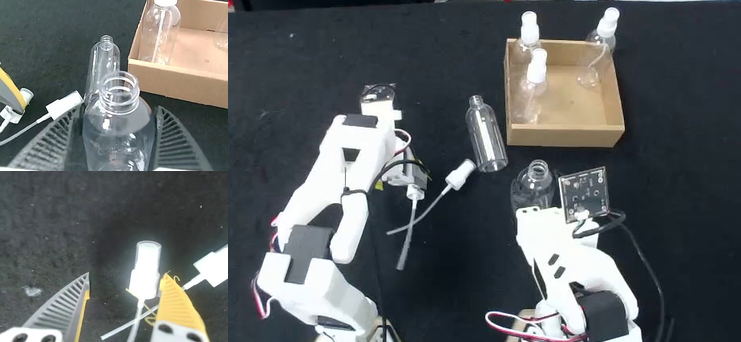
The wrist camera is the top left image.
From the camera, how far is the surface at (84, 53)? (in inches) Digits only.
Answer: 12.2
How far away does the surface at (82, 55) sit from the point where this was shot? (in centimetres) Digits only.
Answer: 30.9
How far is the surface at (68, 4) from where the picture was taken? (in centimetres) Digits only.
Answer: 39.6
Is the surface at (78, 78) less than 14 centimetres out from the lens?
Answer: No
